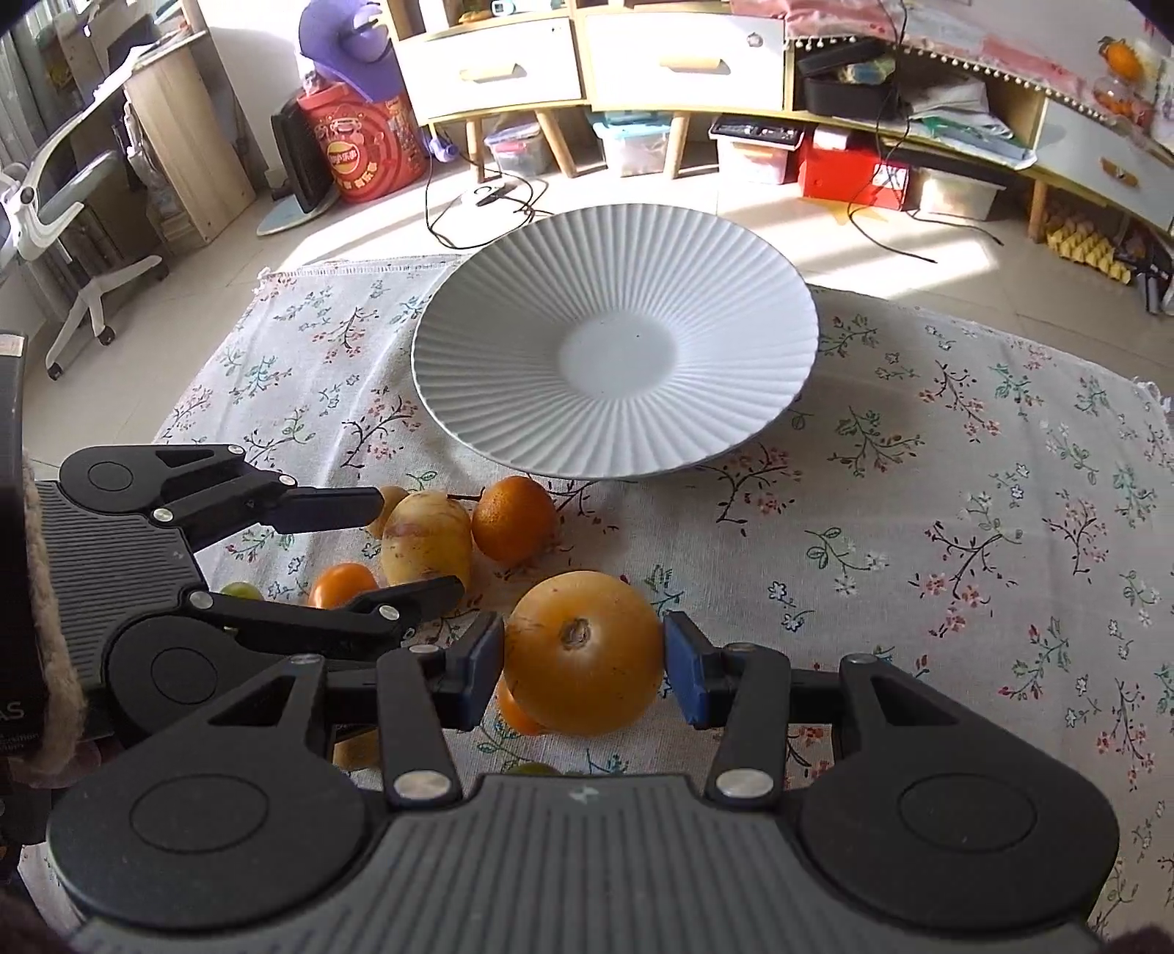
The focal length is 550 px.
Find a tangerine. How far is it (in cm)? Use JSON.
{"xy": [513, 517], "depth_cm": 22.0}
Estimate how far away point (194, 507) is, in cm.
14.7
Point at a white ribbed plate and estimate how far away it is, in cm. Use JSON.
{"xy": [513, 412], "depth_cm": 25.9}
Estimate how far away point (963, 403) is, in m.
0.255
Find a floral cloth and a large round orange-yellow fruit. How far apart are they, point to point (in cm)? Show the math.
Floral cloth: at (954, 514), depth ~ 22.1 cm
Large round orange-yellow fruit: at (582, 652), depth ~ 13.1 cm
Gap in the image plane ~ 18.3 cm
Depth gap = 22.1 - 13.1 = 9.0 cm
Distance = sqrt(gap in the image plane**2 + depth gap**2) = sqrt(18.3**2 + 9.0**2) = 20.4 cm
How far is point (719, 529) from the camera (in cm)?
23.2
